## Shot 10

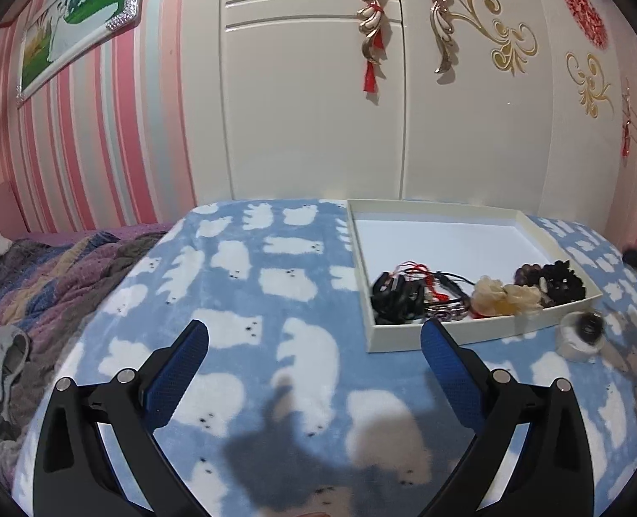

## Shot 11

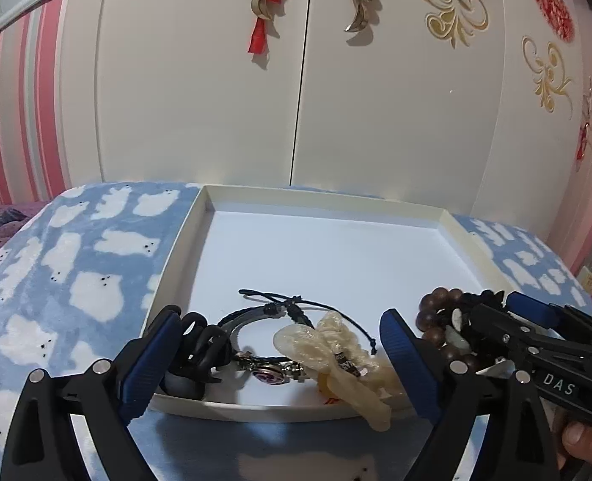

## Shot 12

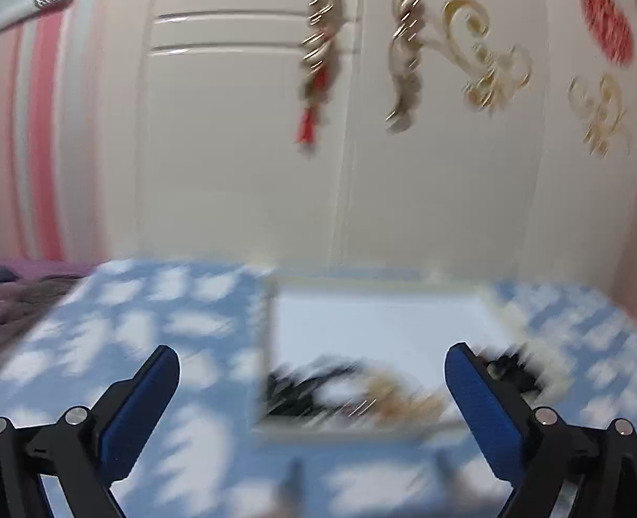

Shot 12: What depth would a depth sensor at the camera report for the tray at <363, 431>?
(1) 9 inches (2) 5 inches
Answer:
1
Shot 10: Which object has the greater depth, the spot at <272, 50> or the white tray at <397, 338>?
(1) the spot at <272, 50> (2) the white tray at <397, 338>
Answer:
1
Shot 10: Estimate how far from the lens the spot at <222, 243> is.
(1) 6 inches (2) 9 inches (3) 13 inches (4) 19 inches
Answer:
3
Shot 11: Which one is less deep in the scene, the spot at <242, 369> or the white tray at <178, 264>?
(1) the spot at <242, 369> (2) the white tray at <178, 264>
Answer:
1
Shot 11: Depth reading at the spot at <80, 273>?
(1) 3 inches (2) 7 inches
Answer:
2
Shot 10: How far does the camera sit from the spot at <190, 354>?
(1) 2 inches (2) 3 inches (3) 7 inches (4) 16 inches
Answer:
2
